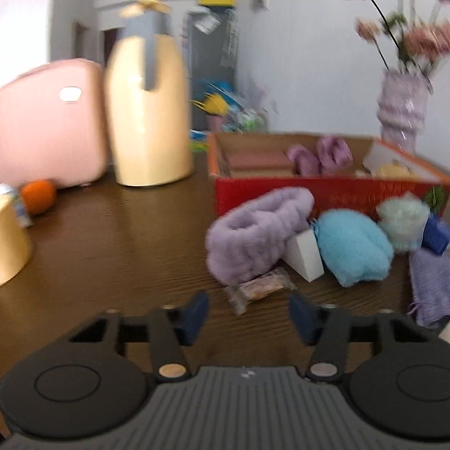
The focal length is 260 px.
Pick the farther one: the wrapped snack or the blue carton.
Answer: The blue carton.
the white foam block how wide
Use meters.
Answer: roughly 0.033 m
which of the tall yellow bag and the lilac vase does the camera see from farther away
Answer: The lilac vase is further away.
